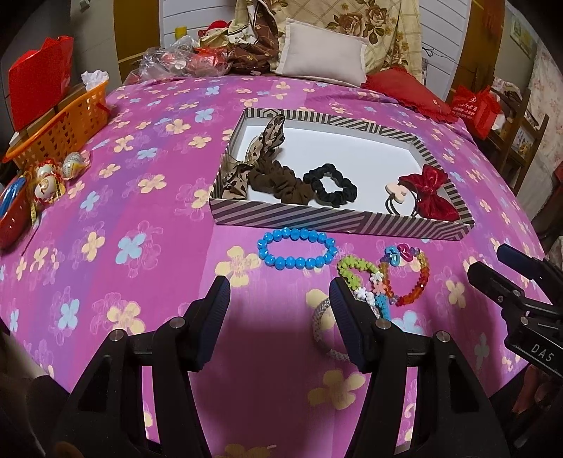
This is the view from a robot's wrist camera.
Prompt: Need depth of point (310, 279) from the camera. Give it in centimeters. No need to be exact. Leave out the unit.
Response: 19

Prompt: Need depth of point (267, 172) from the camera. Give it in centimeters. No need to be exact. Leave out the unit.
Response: 26

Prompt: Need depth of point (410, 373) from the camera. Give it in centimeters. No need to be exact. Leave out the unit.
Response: 14

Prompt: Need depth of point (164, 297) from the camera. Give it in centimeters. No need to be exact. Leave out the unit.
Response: 17

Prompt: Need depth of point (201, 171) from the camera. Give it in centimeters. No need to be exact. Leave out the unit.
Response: 27

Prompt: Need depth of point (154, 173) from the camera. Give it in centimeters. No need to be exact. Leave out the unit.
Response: 27

